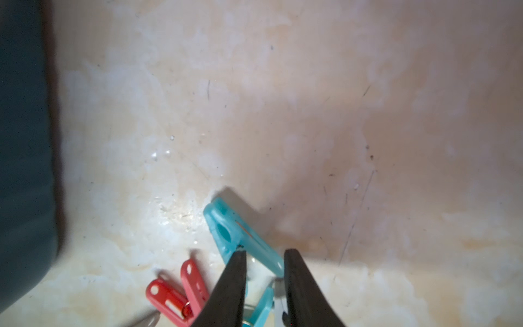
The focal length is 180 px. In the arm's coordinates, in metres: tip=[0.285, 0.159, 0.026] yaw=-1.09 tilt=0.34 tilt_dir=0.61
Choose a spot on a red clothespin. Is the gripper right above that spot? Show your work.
Red clothespin: at (169, 300)
Going straight down, the gripper lands at: (271, 253)
Offset right in the picture ≈ -0.064 m
Offset up in the picture ≈ -0.033 m
Picture right, in the arm's axes = (cos(yaw), sin(yaw)) = (cos(-1.09), sin(-1.09)) = (0.462, -0.887)
Picture up, in the arm's axes = (-sin(yaw), cos(yaw)) = (0.887, 0.462)
Move = offset right × picture right + offset up × picture up = -0.064 × (0.462, -0.887) + (-0.033) × (0.887, 0.462) = (-0.059, 0.042) m
New position = tip + move = (0.285, 0.159) + (-0.059, 0.042) = (0.226, 0.201) m
Distance to move = √((-0.059)² + 0.042²) = 0.072 m
Lined up (within 0.02 m)? 0.072 ≥ 0.02, so no
